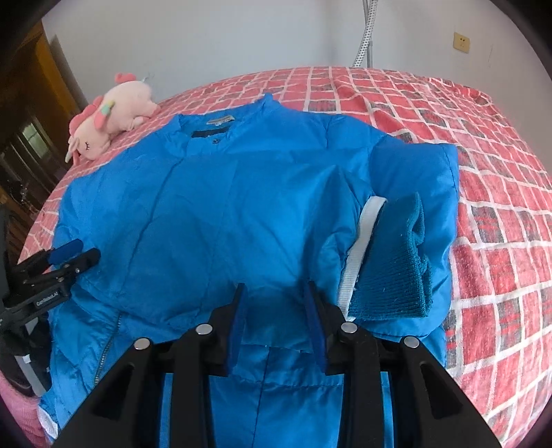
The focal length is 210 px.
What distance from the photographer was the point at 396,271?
83mm

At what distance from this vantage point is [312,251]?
0.363 ft

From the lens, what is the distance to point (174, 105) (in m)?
0.443

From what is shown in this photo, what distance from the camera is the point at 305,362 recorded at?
0.310ft

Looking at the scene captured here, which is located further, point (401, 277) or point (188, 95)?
point (188, 95)

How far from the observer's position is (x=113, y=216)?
0.158m

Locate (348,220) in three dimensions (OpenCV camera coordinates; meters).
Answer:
(0.038, -0.008, 0.107)

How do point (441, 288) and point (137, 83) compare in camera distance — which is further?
point (137, 83)

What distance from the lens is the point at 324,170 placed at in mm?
135

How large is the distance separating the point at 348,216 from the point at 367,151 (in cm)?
9.2

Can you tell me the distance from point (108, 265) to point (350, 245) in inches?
7.06

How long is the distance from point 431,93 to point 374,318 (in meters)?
0.482

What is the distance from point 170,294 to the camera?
4.53 inches

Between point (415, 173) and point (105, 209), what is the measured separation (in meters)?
0.279

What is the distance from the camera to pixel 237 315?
8.8 centimetres

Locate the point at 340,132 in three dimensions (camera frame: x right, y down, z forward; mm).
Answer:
(65, -104, 190)

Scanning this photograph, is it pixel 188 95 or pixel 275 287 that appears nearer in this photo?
pixel 275 287
